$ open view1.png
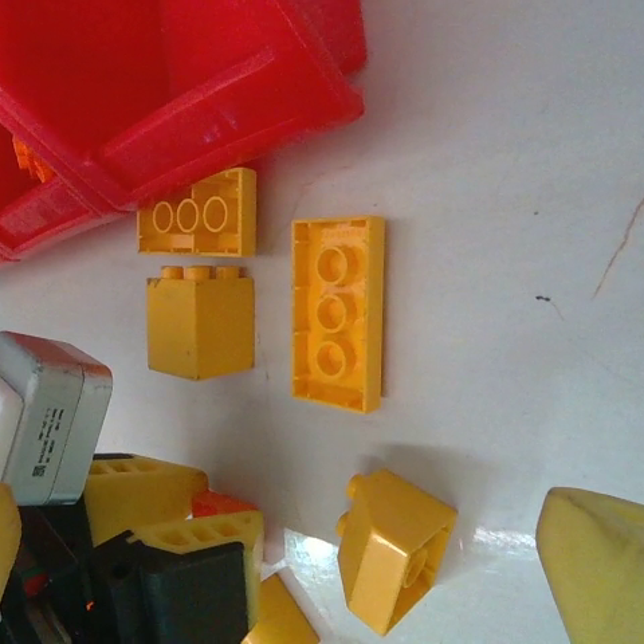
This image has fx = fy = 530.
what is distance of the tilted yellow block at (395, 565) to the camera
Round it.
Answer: Approx. 15 cm
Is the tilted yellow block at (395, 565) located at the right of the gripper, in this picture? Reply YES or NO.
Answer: YES
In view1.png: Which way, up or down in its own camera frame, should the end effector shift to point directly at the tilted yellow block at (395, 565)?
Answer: Down
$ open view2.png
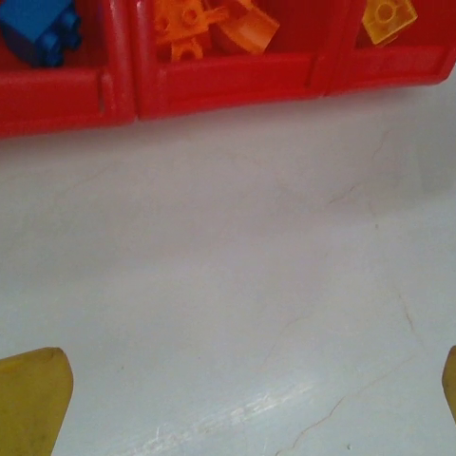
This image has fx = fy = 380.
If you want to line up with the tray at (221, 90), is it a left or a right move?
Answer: Left
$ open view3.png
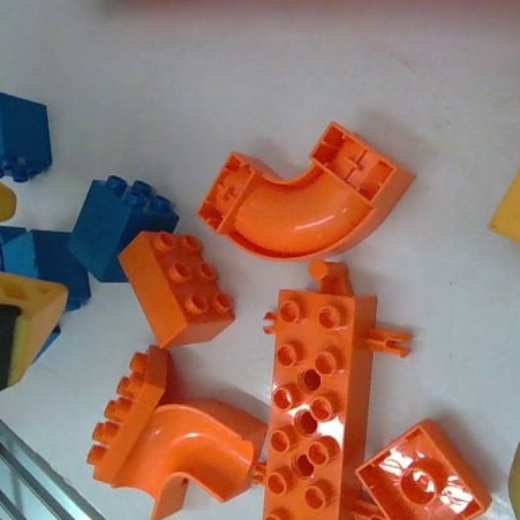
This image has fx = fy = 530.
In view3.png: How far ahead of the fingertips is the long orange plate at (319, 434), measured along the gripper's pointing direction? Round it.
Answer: Approx. 8 cm
